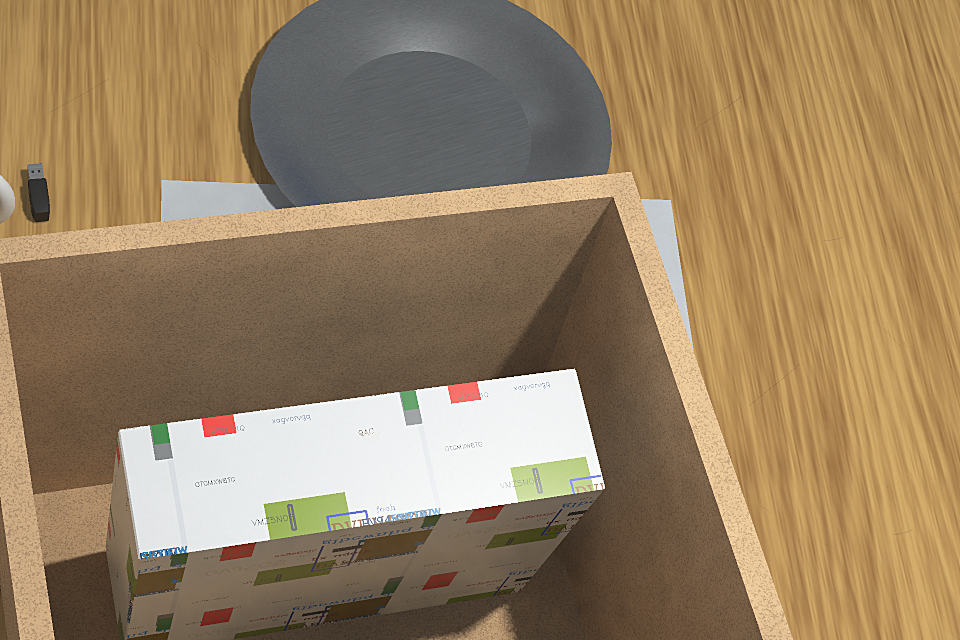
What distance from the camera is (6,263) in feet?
2.704

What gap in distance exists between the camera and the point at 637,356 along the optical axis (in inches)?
35.11

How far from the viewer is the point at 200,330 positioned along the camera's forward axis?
2.982 ft

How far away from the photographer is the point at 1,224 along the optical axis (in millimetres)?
1093

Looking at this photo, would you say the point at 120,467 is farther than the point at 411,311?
No

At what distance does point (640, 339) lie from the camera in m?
0.885

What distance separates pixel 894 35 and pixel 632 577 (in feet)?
1.669

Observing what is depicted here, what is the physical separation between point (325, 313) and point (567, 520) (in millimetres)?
149

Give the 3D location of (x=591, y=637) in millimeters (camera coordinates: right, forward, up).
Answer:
(57, 1008, -163)

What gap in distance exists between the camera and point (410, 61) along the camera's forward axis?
3.935ft

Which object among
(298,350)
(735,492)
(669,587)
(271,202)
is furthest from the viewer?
(271,202)

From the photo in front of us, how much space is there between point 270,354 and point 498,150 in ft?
0.927

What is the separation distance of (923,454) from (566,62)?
32.0 centimetres

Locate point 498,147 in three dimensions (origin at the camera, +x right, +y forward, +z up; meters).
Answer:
(0.011, 1.176, 0.103)

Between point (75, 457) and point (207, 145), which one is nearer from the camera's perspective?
point (75, 457)

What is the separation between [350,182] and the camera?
3.748 ft

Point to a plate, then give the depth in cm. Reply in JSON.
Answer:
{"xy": [423, 101], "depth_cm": 118.5}

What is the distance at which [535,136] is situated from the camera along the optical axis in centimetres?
118.4
